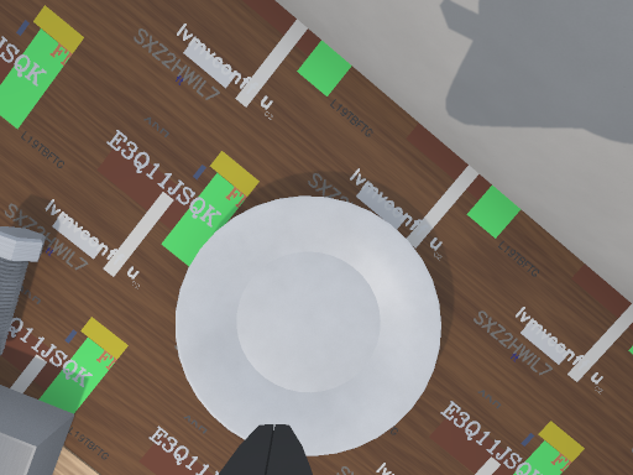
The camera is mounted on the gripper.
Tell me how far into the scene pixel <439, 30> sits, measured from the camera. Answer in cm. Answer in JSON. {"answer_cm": 18.4}
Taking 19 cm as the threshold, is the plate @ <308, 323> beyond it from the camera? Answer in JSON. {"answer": true}
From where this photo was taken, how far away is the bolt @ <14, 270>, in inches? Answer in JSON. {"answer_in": 11.9}
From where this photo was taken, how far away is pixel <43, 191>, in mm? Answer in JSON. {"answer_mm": 318}
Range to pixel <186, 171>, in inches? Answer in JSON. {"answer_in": 12.4}
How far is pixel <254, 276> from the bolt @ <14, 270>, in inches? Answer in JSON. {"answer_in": 7.2}
